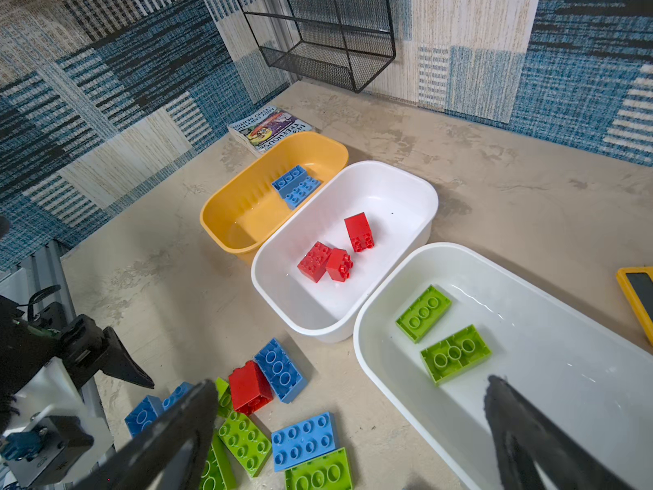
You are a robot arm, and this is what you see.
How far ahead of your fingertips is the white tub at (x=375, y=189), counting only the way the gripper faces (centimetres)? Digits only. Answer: 37.3
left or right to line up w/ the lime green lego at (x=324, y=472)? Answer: left
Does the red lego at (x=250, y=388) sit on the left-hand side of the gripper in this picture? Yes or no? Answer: Yes.
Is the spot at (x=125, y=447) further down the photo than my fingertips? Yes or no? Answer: Yes.
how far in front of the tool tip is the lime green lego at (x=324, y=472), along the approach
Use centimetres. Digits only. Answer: 8.2
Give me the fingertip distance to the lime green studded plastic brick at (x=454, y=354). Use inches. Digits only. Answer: 9.3
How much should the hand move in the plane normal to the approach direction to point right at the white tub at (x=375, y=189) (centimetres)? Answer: right 4.5 and down 4.5
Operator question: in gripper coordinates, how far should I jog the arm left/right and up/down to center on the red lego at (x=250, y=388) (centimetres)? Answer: left 10.8 and down 18.6
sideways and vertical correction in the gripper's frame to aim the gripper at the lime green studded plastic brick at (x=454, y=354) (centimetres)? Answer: right 11.2 and down 14.5
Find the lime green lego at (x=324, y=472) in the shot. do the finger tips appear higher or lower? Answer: Higher.
